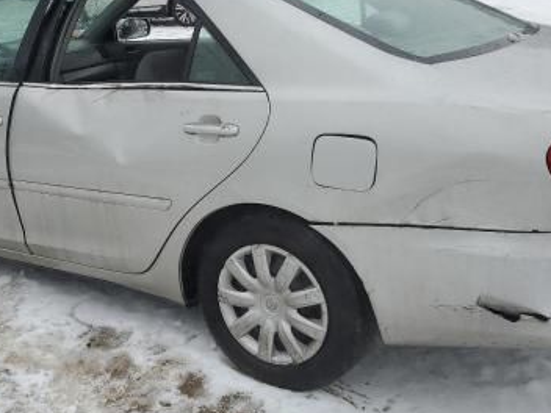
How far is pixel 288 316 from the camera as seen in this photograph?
274 centimetres

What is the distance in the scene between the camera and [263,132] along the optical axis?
2.57m

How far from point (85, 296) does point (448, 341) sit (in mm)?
1834

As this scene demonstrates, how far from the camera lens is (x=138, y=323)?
3.40 meters

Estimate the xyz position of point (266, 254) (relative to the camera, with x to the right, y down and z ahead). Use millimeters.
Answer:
(-32, 165, 2699)

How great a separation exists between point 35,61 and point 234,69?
100 cm

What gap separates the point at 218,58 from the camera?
276 centimetres

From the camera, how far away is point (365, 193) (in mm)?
2428

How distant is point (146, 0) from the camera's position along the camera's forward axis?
3481 millimetres

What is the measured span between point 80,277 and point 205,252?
122 centimetres

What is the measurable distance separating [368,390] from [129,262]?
1039 millimetres

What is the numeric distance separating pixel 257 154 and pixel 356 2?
2.66 ft

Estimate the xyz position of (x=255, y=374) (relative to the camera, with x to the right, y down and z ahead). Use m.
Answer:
(-0.07, 0.62, 2.90)

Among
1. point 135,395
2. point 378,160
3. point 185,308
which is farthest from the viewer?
point 185,308

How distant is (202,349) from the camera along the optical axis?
316 centimetres

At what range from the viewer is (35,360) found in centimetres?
311

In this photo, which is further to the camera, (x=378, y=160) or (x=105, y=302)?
(x=105, y=302)

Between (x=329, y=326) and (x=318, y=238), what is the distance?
0.31 metres

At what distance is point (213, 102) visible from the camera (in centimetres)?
270

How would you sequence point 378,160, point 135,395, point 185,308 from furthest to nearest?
1. point 185,308
2. point 135,395
3. point 378,160

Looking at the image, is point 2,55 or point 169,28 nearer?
point 2,55

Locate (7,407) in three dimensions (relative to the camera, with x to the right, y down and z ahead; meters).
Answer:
(-0.98, 0.73, 2.80)

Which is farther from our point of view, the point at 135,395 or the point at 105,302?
the point at 105,302
